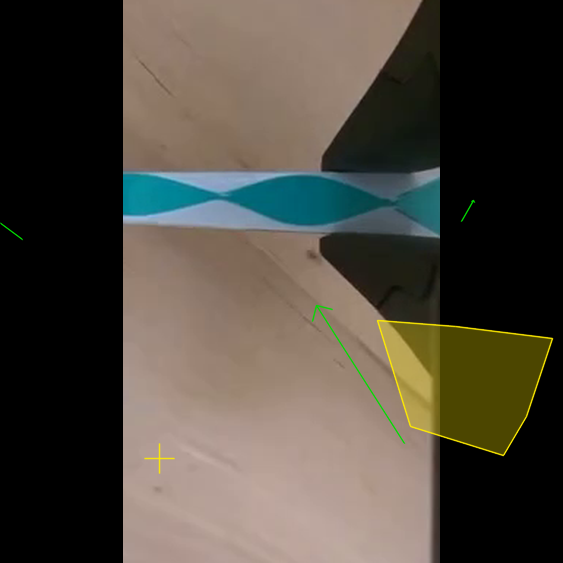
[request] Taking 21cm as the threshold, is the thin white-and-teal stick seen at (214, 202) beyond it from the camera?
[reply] nope
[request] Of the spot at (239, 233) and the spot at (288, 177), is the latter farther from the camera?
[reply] nope
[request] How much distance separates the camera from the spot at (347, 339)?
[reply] roughly 13.8cm
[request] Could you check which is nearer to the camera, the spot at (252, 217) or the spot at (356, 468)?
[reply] the spot at (252, 217)
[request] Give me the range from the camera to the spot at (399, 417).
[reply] roughly 14.5cm
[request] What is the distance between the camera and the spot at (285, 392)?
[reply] roughly 13.3cm
